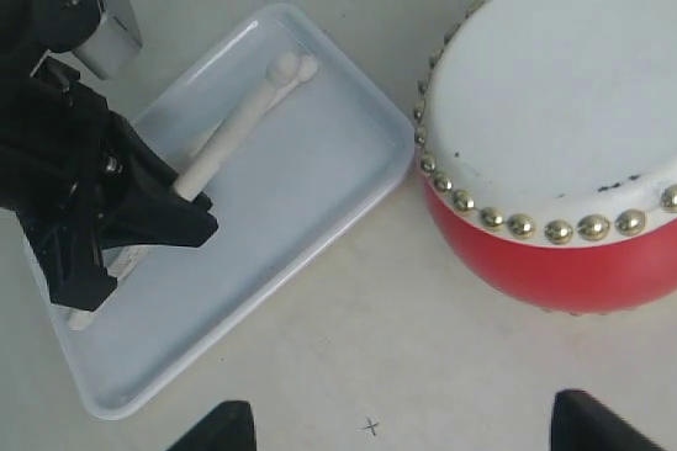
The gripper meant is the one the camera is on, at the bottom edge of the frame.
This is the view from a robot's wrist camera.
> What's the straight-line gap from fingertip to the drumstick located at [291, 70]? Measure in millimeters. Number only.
333
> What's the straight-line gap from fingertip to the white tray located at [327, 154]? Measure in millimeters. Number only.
281
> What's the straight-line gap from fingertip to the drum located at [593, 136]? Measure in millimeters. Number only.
133
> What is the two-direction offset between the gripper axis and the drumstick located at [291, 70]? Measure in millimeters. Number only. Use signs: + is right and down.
-64, -57
